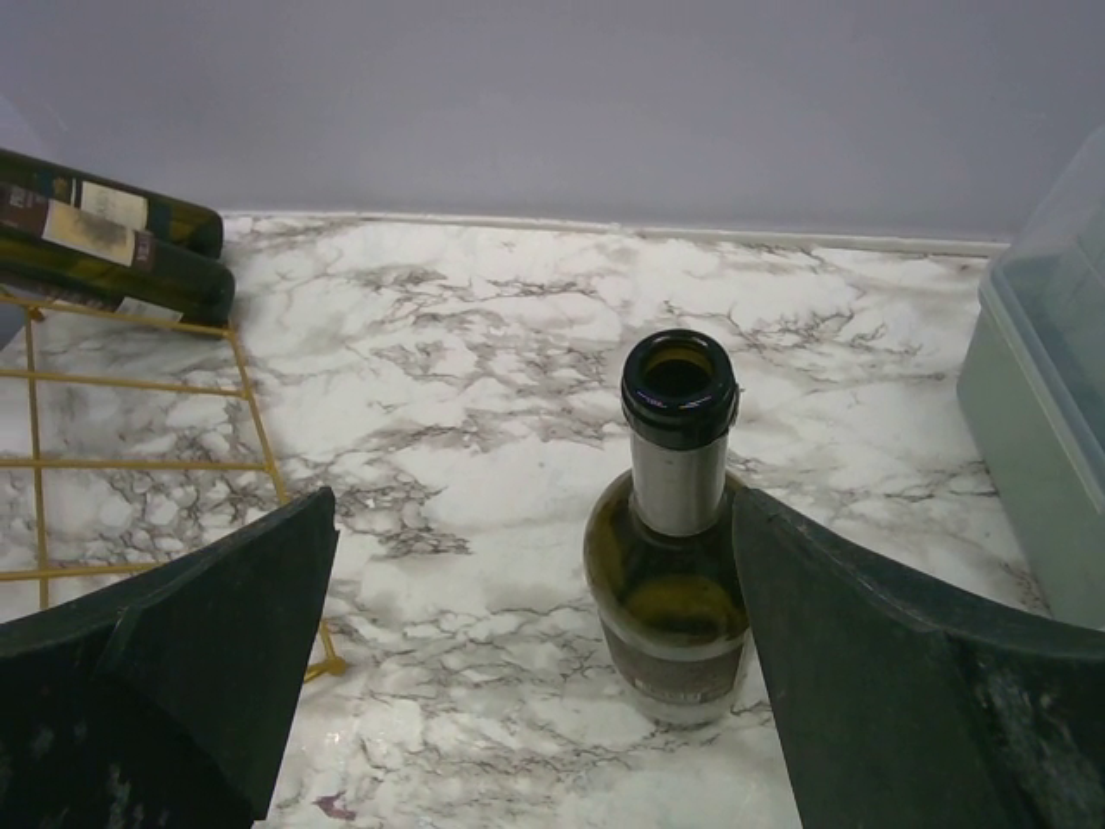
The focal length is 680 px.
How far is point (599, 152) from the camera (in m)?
0.590
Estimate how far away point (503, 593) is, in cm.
44.9
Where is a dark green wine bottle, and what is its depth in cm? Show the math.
Pixel: (66, 254)
Opposite edges: (95, 306), (123, 226)
Span in pixels = √((123 - 95)² + (306 - 226)²) = 85 px
Actual span ≈ 7.0 cm
Distance from the camera = focal length · actual span / span in pixels = 680 · 7.0 / 85 = 56.0 cm
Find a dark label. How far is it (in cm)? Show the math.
Pixel: (684, 683)
Opposite edges: (613, 660), (735, 677)
Span in pixels = √((735 - 613)² + (677 - 660)²) = 123 px
Actual span ≈ 5.2 cm
Distance from the camera = focal length · actual span / span in pixels = 680 · 5.2 / 123 = 28.7 cm
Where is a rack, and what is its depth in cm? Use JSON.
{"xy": [47, 570], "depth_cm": 51.3}
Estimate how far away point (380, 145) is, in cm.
64.0
